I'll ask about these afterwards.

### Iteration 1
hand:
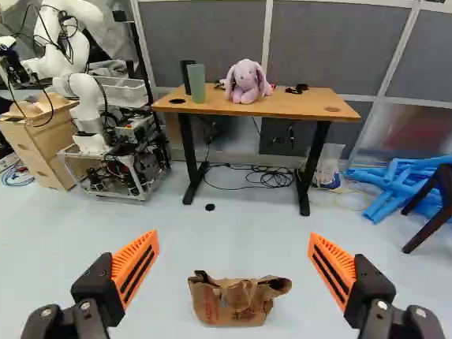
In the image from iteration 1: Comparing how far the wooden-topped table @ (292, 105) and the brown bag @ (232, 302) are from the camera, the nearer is the brown bag.

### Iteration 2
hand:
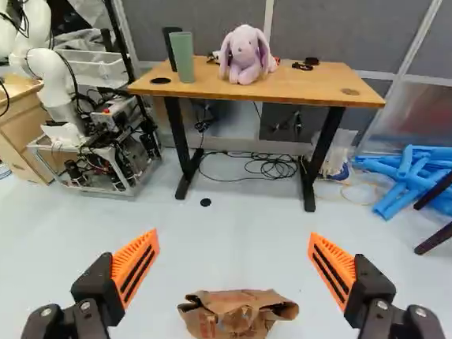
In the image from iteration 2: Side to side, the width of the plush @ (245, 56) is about 0.235 m.
